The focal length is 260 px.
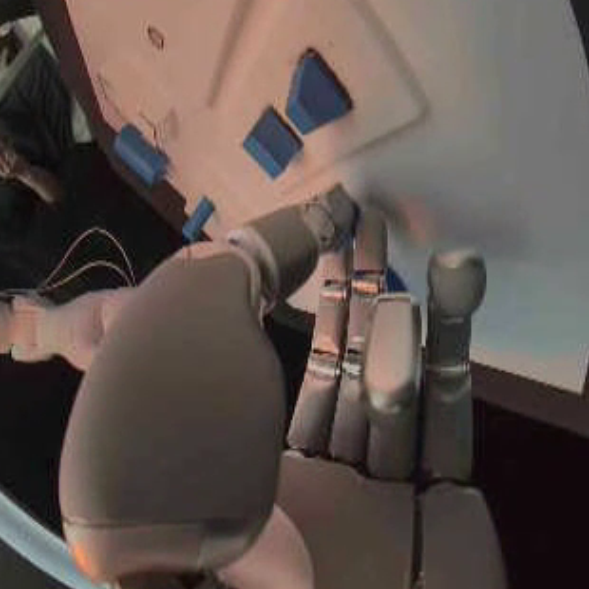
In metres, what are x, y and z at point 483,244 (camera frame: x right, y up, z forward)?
(0.085, 0.019, 0.098)

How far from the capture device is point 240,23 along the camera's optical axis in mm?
80

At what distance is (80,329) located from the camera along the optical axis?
0.330m

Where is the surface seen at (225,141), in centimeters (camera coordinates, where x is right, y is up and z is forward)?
(-4.6, 8.4, 16.0)

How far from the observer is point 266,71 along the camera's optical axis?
0.316ft

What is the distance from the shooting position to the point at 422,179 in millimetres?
97

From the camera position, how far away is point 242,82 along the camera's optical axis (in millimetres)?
110

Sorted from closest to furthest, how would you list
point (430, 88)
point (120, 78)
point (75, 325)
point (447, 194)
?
point (430, 88) → point (447, 194) → point (120, 78) → point (75, 325)

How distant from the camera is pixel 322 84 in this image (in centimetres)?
7.9

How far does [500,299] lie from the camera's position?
0.364ft

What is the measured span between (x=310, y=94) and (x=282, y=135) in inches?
1.30

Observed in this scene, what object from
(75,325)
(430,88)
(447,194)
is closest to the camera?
(430,88)

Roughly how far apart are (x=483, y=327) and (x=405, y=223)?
7.7 centimetres

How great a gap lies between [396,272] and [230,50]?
0.448 feet

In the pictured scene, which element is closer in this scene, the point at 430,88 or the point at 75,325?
the point at 430,88

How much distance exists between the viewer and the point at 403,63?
0.067 metres

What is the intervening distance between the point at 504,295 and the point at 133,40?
242 millimetres

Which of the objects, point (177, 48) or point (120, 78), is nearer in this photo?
point (177, 48)

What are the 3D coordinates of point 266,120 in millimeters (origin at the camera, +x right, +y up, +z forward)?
(-12, 63, 106)

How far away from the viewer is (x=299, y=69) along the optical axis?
7.8 centimetres

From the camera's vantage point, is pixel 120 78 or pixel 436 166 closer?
pixel 436 166

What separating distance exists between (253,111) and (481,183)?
0.360 feet

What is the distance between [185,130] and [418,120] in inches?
6.82
